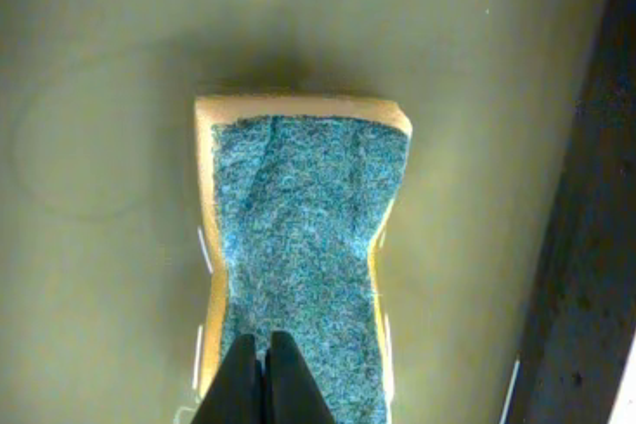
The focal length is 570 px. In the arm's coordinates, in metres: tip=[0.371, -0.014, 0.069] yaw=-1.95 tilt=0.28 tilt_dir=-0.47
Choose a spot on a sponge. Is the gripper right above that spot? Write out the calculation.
Sponge: at (298, 154)
Where the gripper would land: (260, 260)
Error right in the picture ≈ 0.010 m
Error up in the picture ≈ 0.027 m
Picture right, in the arm's axes = (cos(yaw), sin(yaw)) = (cos(-1.95), sin(-1.95)) = (-0.370, -0.929)
Picture up, in the arm's axes = (-sin(yaw), cos(yaw)) = (0.929, -0.370)
Move = error right * picture right + error up * picture up = 0.010 * (-0.370, -0.929) + 0.027 * (0.929, -0.370) = (0.021, -0.019) m
Target = tip + move = (0.371, -0.014) + (0.021, -0.019) = (0.392, -0.033) m
Distance to move = sqrt(0.021^2 + (-0.019)^2) = 0.028 m
Lined up (within 0.02 m)? 0.028 >= 0.02, so no
